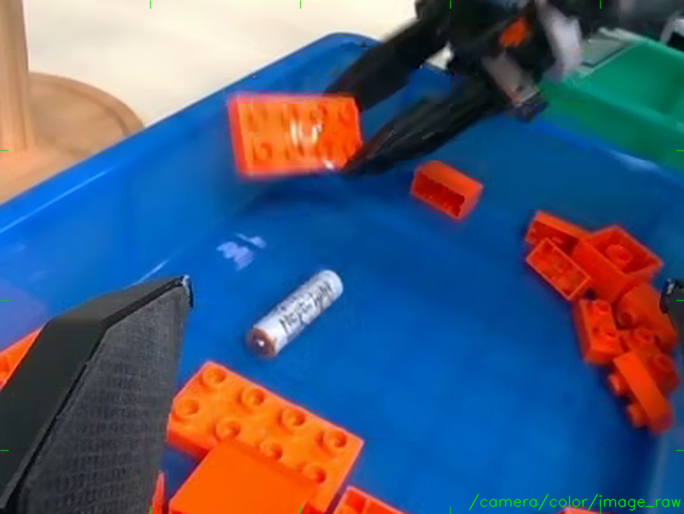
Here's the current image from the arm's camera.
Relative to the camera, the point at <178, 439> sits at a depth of 22 centimeters.
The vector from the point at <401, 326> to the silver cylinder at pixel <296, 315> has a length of 5 centimeters.
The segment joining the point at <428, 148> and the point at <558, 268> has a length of 8 centimeters.
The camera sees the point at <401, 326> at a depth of 28 centimeters.
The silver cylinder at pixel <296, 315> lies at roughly 26 centimeters from the camera.
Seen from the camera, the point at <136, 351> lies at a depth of 8 centimeters.
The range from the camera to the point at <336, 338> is 27 centimeters.
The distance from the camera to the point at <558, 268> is 32 centimeters.
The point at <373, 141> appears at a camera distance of 30 centimeters.
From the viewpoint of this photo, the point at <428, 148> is 30 centimeters away.
